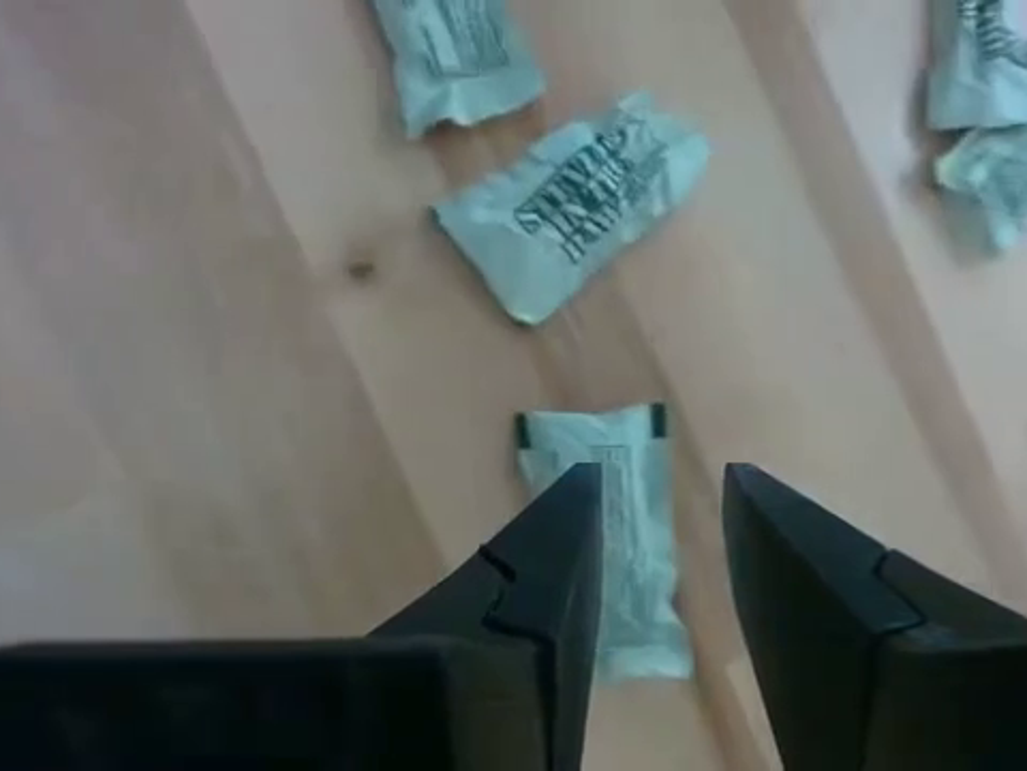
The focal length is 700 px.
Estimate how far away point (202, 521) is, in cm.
12.8
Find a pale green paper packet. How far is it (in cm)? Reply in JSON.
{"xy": [542, 223], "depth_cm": 14.3}
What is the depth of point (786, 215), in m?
0.17
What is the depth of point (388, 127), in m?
0.14
